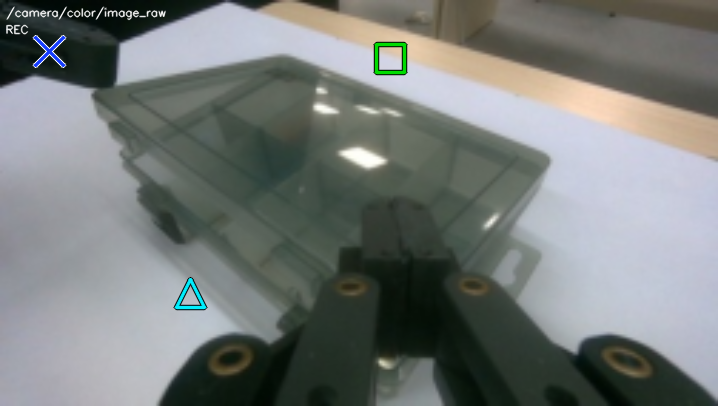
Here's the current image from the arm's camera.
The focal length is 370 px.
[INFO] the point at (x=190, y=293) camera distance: 0.193 metres
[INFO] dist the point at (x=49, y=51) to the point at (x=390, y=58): 0.273 metres
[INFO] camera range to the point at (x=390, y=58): 0.361 metres
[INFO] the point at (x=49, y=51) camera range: 0.156 metres
